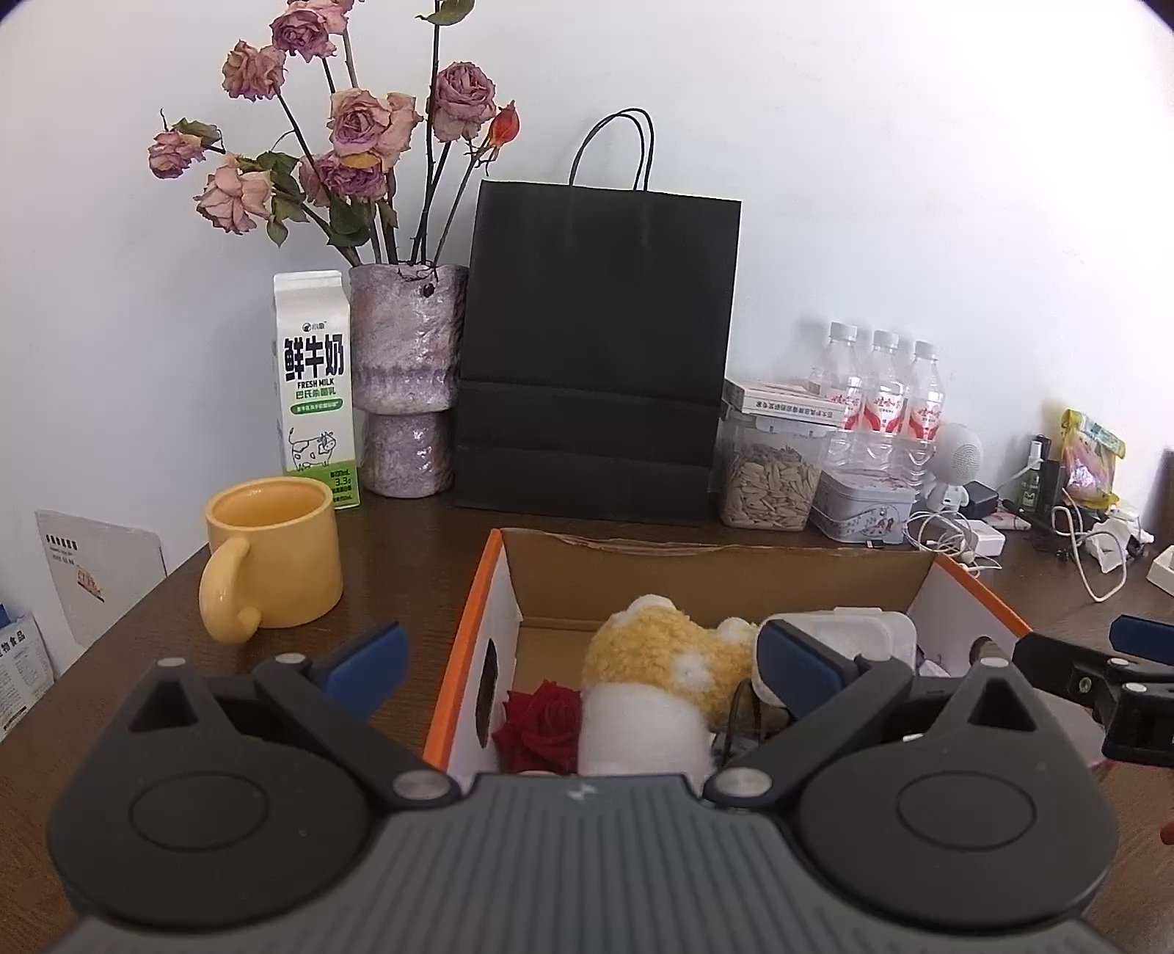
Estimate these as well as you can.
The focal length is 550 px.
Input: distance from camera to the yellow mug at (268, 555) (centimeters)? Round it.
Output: approx. 30 cm
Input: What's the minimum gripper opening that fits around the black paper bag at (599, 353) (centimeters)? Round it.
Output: approx. 25 cm
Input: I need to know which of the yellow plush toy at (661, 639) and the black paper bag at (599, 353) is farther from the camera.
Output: the black paper bag
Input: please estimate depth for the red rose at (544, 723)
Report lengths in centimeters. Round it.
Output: approx. 23 cm
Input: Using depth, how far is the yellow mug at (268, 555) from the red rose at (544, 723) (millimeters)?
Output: approx. 202 mm
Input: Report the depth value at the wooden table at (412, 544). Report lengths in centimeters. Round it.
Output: approx. 46 cm
